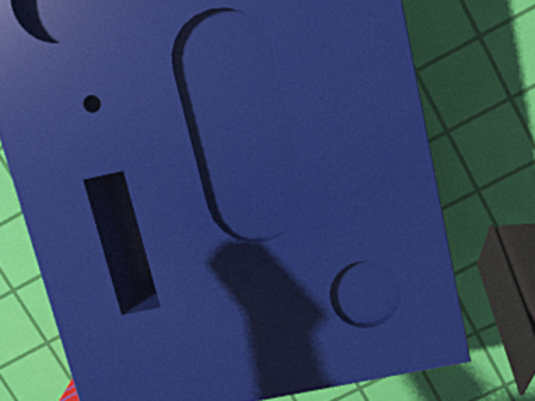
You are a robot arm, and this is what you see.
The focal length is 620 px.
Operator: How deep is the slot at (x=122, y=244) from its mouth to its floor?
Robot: 1.7 cm
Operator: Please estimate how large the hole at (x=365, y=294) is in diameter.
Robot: 2.1 cm
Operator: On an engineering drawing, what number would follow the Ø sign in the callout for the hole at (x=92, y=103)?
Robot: 0.5 cm
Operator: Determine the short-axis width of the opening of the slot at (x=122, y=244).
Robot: 1.2 cm
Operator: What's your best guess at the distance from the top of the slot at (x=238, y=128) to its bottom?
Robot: 0.3 cm
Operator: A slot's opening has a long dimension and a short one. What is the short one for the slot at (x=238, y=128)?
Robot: 2.8 cm
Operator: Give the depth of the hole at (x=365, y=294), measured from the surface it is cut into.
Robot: 0.3 cm
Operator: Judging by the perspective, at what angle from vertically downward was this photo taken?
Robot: 15 deg
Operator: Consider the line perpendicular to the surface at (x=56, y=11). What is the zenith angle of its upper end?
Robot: 0 deg
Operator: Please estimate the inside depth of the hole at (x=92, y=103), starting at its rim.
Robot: 0.5 cm
